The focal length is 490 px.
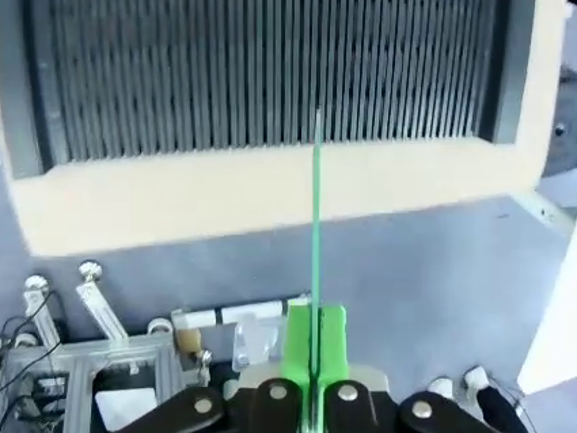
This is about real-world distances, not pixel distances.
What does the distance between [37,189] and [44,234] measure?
5.0cm

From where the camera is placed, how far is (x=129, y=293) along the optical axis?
1.55m

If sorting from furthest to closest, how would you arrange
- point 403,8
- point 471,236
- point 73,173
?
point 471,236, point 73,173, point 403,8

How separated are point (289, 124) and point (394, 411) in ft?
1.16

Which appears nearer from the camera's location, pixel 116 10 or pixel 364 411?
pixel 364 411

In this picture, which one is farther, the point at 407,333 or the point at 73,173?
the point at 407,333

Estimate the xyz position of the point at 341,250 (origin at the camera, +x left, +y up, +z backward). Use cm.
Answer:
(-18.1, -11.7, -165.3)

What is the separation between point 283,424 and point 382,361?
201.3 centimetres

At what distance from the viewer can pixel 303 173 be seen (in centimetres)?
47.7

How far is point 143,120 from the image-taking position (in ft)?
1.30

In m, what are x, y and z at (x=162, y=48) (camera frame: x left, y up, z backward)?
(0.104, 0.137, -0.372)

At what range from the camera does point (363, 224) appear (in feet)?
5.34

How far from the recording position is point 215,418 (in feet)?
0.32

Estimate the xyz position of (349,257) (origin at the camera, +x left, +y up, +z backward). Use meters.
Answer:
(-0.212, -0.142, -1.677)

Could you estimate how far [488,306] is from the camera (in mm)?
1978

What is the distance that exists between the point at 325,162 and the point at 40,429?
1503 mm

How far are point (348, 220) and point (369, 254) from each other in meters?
0.17

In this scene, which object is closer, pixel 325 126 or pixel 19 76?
pixel 19 76

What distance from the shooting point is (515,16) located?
1.297 feet

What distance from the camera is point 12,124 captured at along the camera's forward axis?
0.35 meters

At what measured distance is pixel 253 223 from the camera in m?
0.49

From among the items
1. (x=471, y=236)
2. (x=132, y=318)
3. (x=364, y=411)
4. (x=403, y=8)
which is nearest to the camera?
(x=364, y=411)

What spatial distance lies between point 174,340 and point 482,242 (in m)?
1.20
